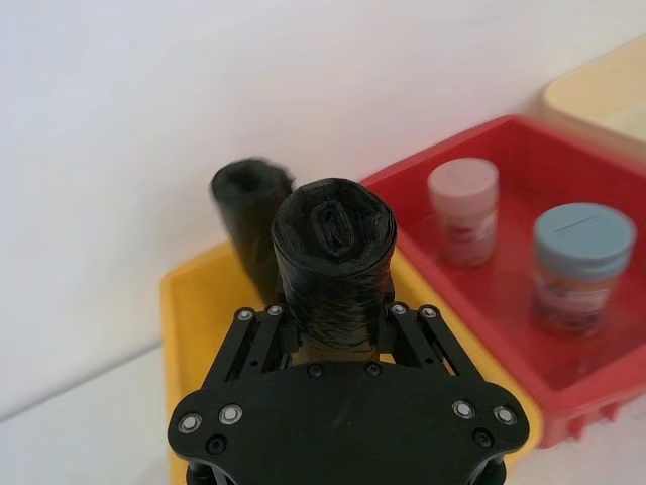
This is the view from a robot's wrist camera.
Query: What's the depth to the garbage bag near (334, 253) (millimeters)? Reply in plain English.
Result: The garbage bag near (334, 253) lies at roughly 137 mm from the camera.
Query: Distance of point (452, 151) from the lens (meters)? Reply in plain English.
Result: The distance from the camera to point (452, 151) is 0.367 m.
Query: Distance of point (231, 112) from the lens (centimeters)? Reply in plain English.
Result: Looking through the camera, point (231, 112) is about 28.2 cm away.
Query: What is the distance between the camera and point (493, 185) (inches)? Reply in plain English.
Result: The distance from the camera to point (493, 185) is 11.6 in.
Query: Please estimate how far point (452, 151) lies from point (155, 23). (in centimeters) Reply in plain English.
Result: The segment joining point (452, 151) and point (155, 23) has a length of 26.1 cm.
